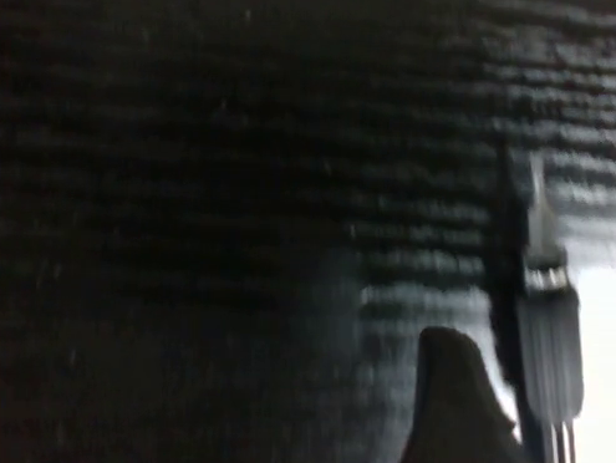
distance camera to the driver at (548,320) (centimeters): 13.4
the spot at (279,9) depth estimate (centimeters): 12.2
depth to the spot at (336,457) (centimeters): 13.7
the spot at (256,330) distance from viewpoint (centimeters): 13.1
